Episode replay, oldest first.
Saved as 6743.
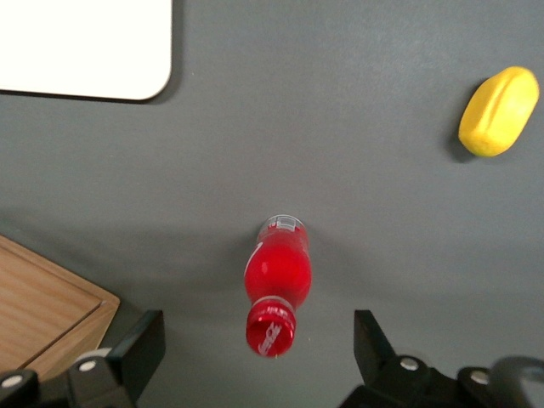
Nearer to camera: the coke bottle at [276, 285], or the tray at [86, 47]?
the coke bottle
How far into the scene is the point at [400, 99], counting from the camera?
around 32.5 centimeters
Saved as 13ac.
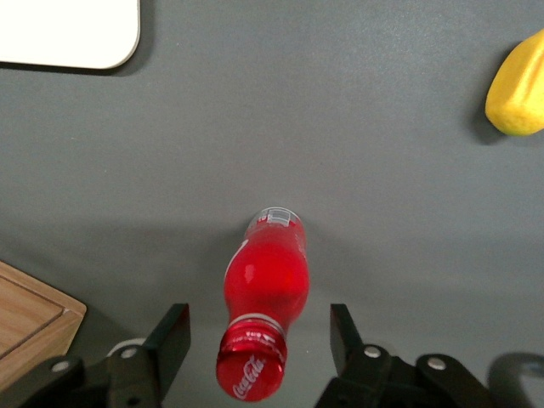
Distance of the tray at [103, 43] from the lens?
around 26.7 centimeters
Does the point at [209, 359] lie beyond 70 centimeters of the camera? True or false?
false
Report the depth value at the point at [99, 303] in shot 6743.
around 34.8 centimeters
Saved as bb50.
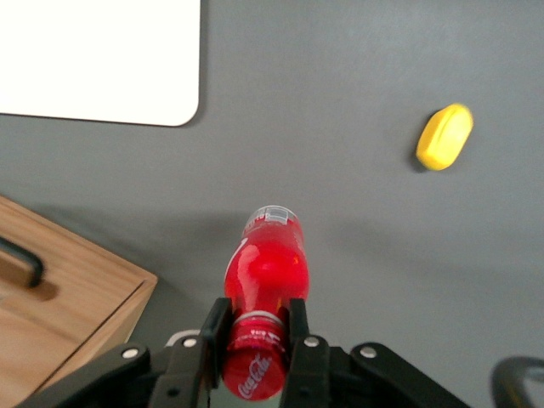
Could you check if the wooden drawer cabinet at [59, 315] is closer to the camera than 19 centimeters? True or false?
false
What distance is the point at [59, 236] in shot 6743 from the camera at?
around 36.1 centimeters
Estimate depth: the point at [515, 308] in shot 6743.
around 36.4 centimeters
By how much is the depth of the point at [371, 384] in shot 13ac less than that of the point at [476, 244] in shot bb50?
38.1 centimeters
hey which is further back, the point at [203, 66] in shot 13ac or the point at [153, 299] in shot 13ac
the point at [153, 299] in shot 13ac
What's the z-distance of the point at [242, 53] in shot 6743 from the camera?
around 32.0 centimeters
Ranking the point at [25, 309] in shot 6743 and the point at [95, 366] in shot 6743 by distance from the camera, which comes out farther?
the point at [25, 309] in shot 6743
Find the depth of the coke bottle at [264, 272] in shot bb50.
around 17.8 centimeters
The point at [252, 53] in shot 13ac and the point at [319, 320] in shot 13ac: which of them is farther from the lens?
the point at [319, 320] in shot 13ac
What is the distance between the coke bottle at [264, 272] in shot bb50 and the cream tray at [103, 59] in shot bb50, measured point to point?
around 38.6 centimeters
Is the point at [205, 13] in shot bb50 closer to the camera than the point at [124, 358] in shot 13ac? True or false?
false
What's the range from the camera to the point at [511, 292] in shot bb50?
around 48.1 centimeters
